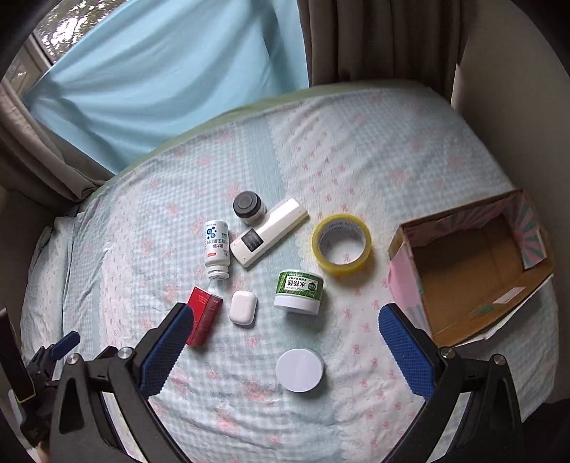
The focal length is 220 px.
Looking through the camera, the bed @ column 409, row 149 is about 40.3 centimeters away.
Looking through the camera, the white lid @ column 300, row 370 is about 27.6 centimeters away.
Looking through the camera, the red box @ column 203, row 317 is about 34.4 centimeters away.
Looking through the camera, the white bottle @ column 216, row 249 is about 37.7 centimeters away.
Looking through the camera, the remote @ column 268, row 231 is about 39.5 centimeters away.
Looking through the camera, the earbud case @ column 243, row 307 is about 35.4 centimeters away.
